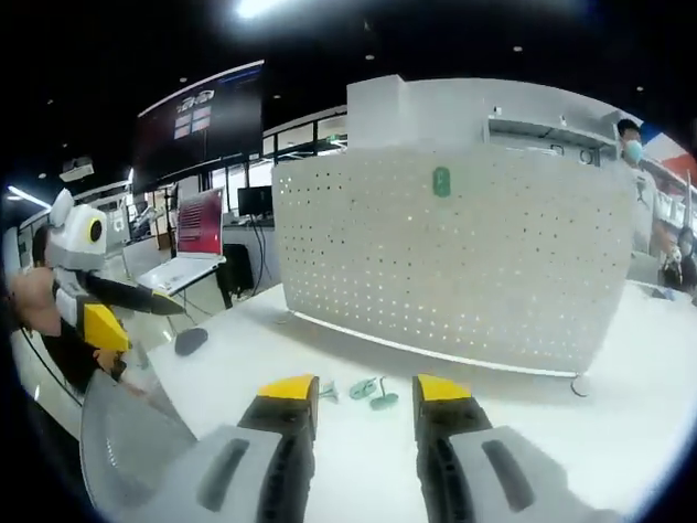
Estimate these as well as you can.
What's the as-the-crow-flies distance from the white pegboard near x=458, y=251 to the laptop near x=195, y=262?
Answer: I get 816 mm.
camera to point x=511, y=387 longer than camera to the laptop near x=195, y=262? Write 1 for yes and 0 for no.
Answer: 0
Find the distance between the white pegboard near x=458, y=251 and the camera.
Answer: Depth: 327 mm.
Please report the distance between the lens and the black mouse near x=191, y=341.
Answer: It's about 436 mm away.
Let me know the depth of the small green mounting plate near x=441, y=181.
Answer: 310 mm from the camera.
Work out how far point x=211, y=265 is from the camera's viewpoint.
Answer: That's 662 mm.
